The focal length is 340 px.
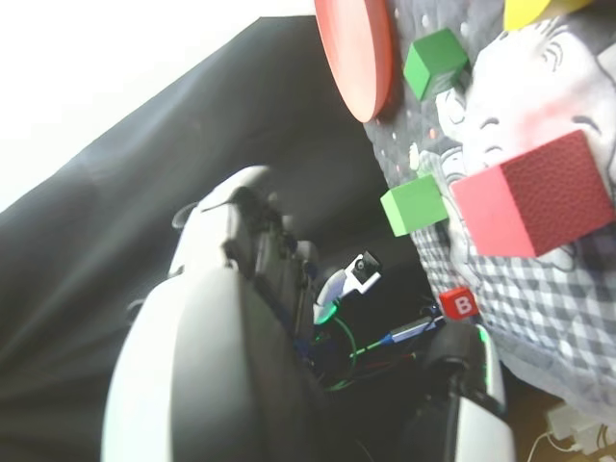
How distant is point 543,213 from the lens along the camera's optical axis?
0.141 m

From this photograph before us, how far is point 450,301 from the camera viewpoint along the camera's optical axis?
34.9 centimetres

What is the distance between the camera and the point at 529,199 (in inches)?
5.54

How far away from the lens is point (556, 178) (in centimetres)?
14.1

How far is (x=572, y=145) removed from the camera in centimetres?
14.1

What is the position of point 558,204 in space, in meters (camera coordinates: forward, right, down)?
(0.141, 0.106, -0.025)

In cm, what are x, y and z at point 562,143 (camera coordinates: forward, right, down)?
(14.1, 10.9, -5.2)

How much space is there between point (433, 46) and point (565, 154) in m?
0.124

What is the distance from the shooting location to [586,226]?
0.142 meters

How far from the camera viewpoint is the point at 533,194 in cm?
14.1

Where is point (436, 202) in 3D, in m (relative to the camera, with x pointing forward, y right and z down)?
(0.336, 0.121, -0.060)

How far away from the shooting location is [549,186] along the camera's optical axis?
0.462 ft

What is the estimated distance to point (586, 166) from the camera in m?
0.141
